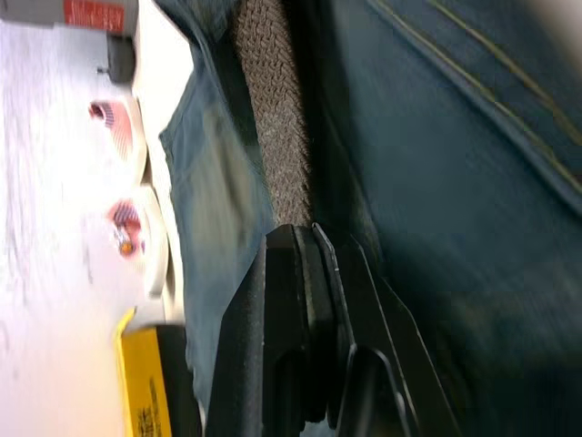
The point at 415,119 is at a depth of 83 mm.
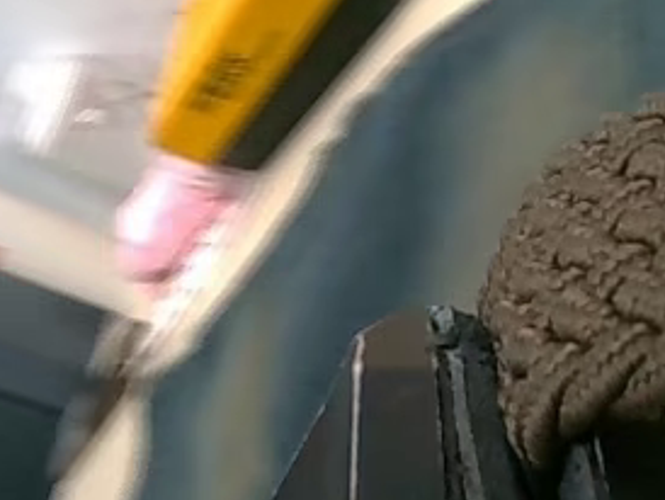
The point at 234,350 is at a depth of 564 mm.
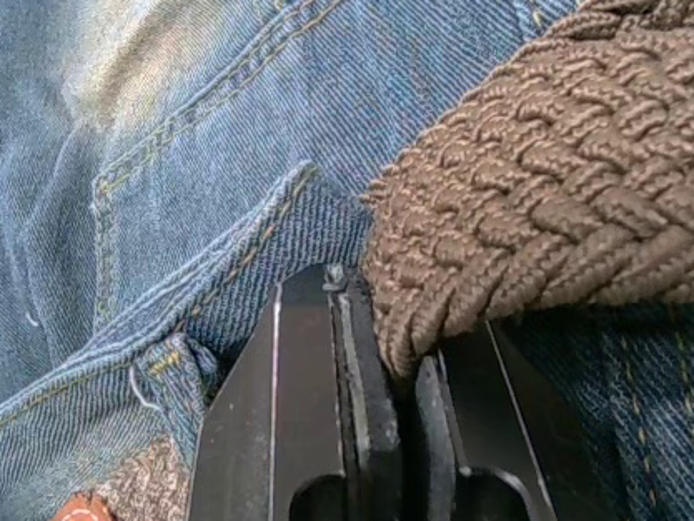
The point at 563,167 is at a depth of 66 mm.
